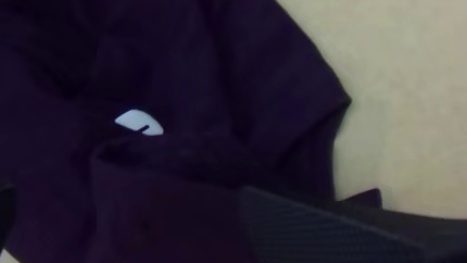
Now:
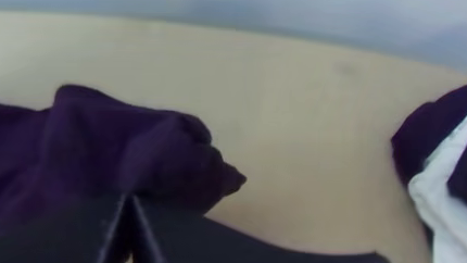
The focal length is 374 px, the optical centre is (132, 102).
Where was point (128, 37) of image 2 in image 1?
out of view
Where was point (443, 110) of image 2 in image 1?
out of view
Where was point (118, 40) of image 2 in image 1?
out of view
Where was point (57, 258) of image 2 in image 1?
on the gripper
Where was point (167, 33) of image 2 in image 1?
out of view
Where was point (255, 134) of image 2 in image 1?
out of view
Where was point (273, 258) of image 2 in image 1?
on the gripper
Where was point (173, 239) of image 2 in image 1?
on the gripper
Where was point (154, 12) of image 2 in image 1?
out of view
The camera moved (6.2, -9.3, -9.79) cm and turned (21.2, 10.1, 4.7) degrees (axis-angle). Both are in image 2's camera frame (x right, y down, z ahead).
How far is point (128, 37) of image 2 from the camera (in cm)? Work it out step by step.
Match in image 1: out of view, so can't triangulate
Estimated depth ≈ 53.7 cm
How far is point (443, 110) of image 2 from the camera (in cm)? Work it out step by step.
Match in image 1: out of view, so can't triangulate
Estimated depth ≈ 29.9 cm
